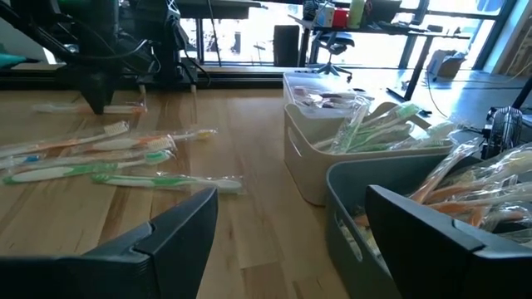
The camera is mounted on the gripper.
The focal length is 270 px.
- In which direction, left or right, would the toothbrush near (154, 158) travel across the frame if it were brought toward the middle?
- Right
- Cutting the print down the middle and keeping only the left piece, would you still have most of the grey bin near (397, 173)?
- No
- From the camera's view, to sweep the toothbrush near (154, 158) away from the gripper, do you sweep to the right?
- No
